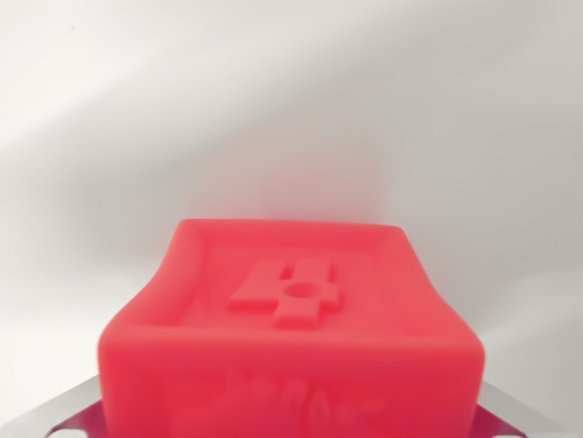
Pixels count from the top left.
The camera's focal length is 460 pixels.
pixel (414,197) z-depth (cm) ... 11.9
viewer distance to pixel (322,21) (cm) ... 10.7
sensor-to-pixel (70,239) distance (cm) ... 12.2
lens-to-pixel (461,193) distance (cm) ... 11.9
